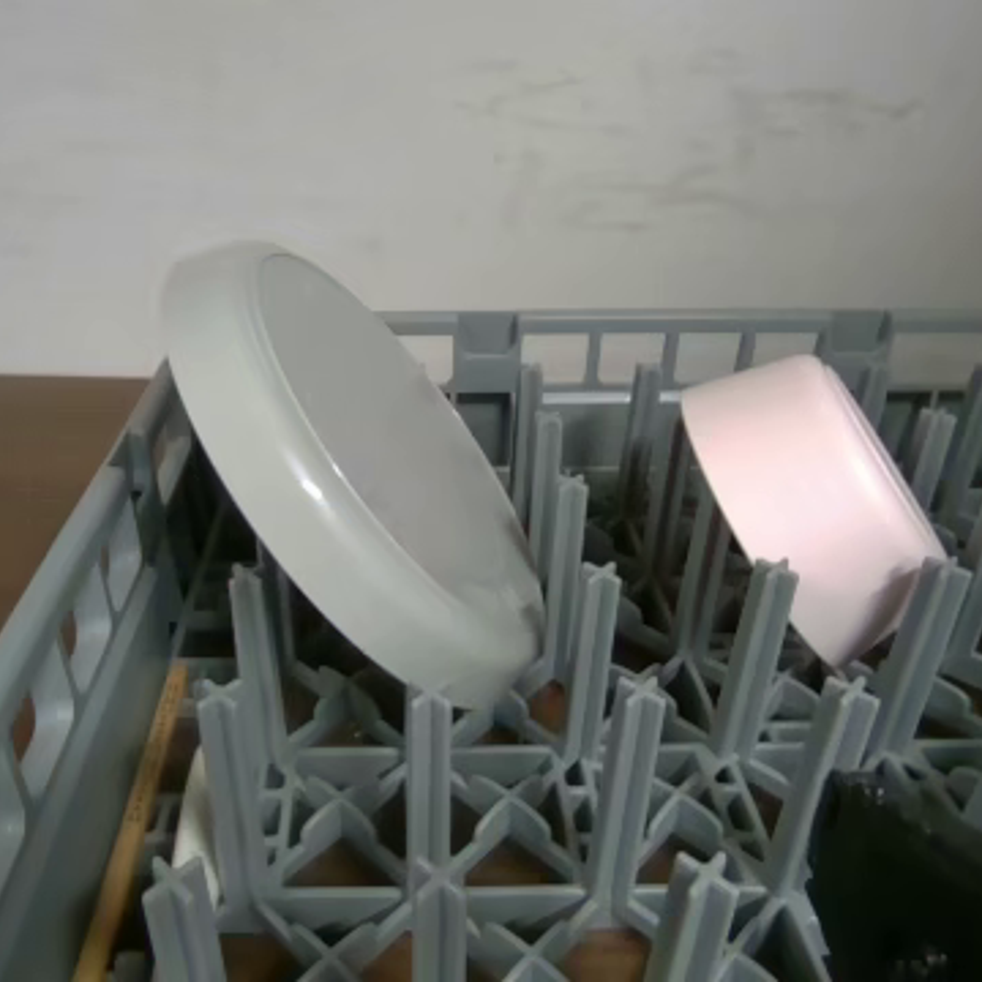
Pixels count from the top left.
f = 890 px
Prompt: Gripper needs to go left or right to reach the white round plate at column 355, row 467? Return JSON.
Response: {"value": "left"}

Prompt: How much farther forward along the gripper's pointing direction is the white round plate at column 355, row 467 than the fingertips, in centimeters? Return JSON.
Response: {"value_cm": 15.7}

